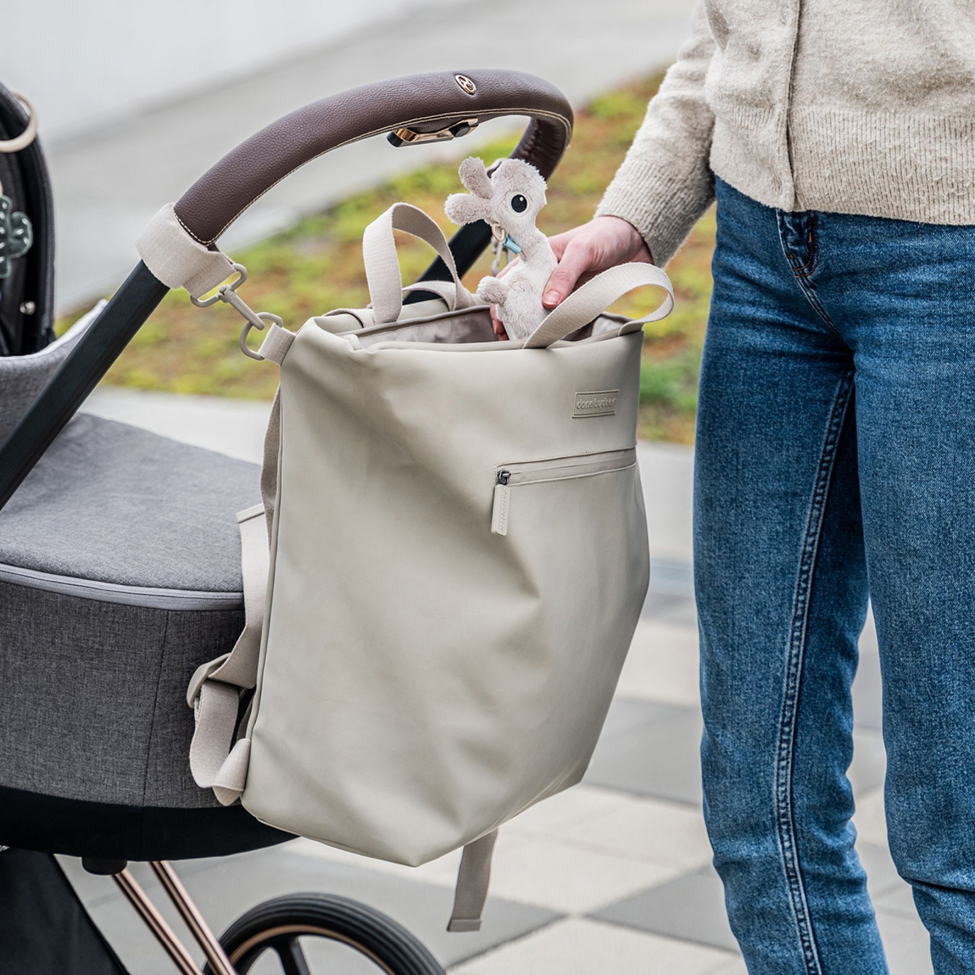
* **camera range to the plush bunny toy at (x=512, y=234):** 1.5 m
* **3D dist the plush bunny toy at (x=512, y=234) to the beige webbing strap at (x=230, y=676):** 0.4 m
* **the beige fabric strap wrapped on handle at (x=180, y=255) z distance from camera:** 1.4 m
